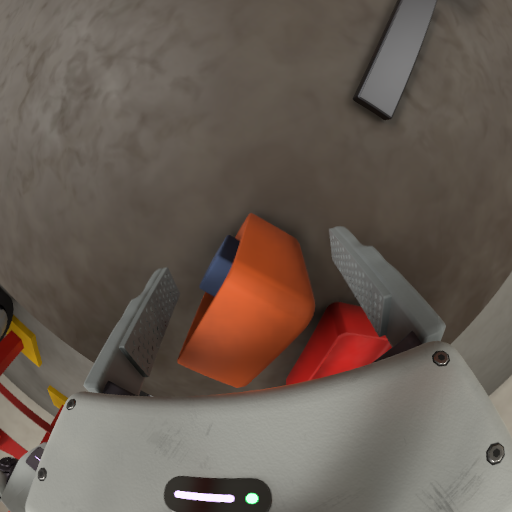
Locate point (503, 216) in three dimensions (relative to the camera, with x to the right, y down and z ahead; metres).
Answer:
(0.267, -0.043, 0.152)

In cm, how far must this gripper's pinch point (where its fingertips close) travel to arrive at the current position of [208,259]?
6.0

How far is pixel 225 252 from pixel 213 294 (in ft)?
0.098

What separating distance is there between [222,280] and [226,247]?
0.023 m

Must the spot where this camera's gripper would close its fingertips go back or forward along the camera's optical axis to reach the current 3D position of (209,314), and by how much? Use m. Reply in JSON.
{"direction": "back", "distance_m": 0.045}

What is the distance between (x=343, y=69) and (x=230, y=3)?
100mm

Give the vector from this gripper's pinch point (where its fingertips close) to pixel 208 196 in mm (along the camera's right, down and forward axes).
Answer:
(-32, -49, 25)

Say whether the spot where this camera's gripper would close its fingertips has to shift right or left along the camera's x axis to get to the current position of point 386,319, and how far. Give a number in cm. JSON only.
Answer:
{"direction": "right", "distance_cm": 5.4}

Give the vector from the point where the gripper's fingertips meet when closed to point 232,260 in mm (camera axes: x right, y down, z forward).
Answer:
(-11, -2, 3)

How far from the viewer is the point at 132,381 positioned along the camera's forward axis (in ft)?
0.277

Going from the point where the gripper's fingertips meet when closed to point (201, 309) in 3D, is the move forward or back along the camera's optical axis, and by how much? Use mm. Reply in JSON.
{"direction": "forward", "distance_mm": 26}

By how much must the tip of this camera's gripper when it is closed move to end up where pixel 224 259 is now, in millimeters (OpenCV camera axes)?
(-15, -3, 0)

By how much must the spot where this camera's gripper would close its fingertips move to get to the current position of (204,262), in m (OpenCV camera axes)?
(-0.039, 0.001, 0.050)

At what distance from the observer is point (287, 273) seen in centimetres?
11.4

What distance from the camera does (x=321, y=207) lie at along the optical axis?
170mm

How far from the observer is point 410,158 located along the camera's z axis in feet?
0.480

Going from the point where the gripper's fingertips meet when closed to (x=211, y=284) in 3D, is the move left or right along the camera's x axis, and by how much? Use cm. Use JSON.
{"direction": "left", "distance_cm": 2.5}

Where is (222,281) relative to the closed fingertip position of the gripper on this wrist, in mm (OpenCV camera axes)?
(-18, 12, 6)

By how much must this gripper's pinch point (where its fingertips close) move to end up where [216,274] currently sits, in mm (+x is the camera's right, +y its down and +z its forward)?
(-21, 7, 4)

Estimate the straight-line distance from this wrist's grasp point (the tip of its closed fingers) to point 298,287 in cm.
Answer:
4.6
